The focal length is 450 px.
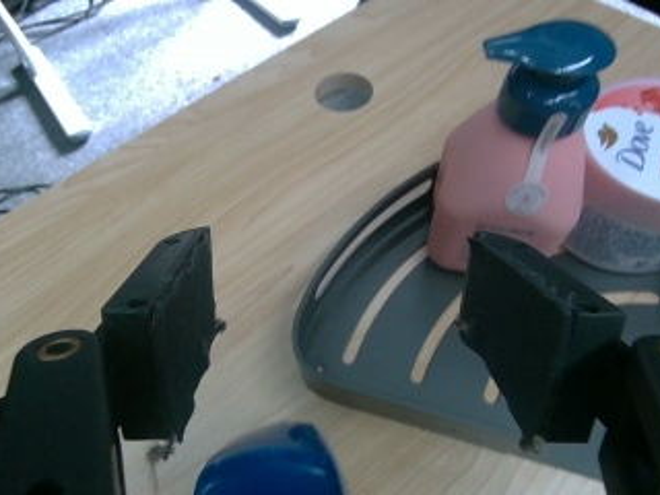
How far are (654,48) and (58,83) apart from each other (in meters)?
1.481

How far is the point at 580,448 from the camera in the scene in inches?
9.41

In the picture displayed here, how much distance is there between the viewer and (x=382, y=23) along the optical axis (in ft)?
1.424

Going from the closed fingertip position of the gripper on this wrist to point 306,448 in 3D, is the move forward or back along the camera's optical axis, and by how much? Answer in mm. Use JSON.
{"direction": "back", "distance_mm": 20}

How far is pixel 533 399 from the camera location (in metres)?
0.080

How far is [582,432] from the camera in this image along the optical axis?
7.8cm

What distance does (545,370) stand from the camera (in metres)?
0.077

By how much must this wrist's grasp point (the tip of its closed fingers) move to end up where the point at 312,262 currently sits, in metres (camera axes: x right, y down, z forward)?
(-0.014, 0.003, 0.189)

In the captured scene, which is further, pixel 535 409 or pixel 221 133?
pixel 221 133

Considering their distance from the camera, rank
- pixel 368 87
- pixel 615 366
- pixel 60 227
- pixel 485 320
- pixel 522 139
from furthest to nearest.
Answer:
pixel 368 87
pixel 60 227
pixel 522 139
pixel 485 320
pixel 615 366

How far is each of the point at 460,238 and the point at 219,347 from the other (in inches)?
6.19

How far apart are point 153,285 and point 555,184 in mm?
195

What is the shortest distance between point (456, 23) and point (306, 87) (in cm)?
16.0

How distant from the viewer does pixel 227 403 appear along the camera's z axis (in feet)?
0.844

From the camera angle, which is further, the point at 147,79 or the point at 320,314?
the point at 147,79

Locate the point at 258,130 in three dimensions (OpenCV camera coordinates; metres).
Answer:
(-0.060, -0.097, 0.369)

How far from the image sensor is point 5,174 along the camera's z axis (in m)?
1.174

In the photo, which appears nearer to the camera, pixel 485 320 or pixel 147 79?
pixel 485 320

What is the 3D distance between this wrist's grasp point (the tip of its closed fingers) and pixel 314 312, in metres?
0.164

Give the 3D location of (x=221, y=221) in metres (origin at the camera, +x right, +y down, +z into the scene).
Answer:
(-0.080, -0.019, 0.323)

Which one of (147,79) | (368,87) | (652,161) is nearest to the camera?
(652,161)

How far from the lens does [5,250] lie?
0.319 m

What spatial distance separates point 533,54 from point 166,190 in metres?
0.265

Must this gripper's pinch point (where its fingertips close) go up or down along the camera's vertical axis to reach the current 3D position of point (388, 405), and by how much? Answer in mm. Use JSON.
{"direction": "down", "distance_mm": 71}

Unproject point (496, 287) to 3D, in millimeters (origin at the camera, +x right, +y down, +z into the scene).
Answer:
(33, 8, 92)

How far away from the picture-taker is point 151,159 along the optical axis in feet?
1.178

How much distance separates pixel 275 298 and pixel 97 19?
168.1 centimetres
